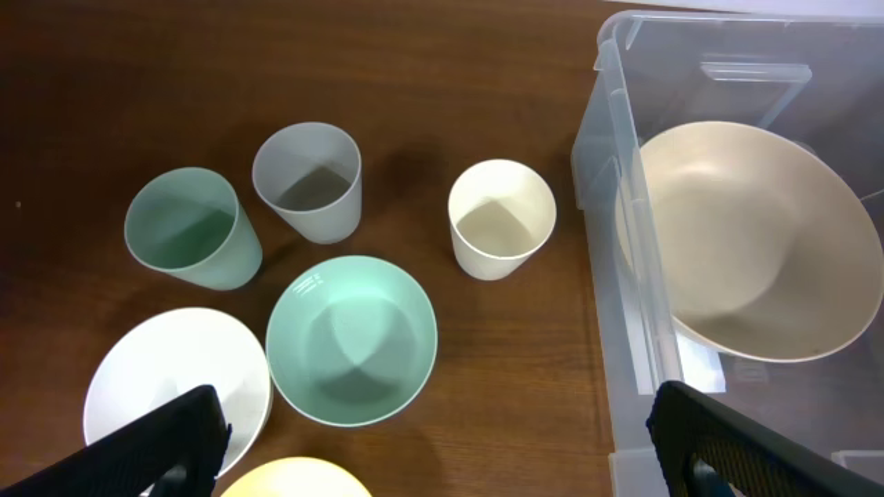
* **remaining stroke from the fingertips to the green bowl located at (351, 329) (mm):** 227
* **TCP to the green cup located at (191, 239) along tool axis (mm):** 261
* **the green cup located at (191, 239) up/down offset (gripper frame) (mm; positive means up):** -81
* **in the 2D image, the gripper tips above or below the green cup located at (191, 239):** below
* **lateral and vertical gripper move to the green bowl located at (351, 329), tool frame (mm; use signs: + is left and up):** (+74, -145)
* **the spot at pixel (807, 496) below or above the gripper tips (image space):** below
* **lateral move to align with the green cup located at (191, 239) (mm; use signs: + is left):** +207
